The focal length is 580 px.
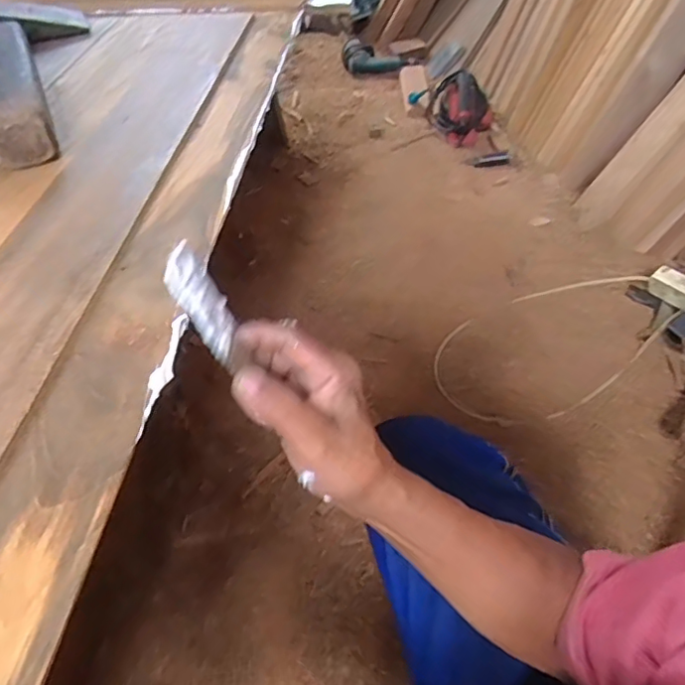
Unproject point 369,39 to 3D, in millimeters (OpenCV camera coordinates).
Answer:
(93, -1036, 1977)

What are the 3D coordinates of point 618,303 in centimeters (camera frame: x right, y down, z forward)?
(59.7, -8.5, 124.9)

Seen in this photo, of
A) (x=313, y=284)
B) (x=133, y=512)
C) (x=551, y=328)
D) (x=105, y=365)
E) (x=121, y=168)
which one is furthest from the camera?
(x=313, y=284)

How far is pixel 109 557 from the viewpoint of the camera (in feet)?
3.35

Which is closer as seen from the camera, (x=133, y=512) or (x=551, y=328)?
(x=133, y=512)

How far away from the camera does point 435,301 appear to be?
4.094 ft

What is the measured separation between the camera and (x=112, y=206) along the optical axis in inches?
14.18

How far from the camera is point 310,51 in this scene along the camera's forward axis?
6.561 ft

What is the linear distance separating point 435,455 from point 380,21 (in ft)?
5.68

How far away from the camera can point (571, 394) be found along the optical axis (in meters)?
1.08

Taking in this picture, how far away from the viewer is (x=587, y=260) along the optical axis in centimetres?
130.3

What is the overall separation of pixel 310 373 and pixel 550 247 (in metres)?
1.10

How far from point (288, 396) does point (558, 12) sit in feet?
4.39

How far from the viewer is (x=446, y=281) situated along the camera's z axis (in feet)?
4.21

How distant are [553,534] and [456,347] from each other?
59.9 cm

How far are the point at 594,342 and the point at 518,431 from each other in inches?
11.96

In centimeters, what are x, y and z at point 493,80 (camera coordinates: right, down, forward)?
(41.9, -72.5, 160.3)

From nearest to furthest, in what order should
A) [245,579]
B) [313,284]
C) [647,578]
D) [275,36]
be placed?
[647,578] → [275,36] → [245,579] → [313,284]

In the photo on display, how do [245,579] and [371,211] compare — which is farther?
[371,211]

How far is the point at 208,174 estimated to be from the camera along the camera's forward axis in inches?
15.22

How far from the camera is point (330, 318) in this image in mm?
1273

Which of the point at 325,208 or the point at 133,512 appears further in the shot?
the point at 325,208

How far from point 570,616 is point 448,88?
1.57 meters
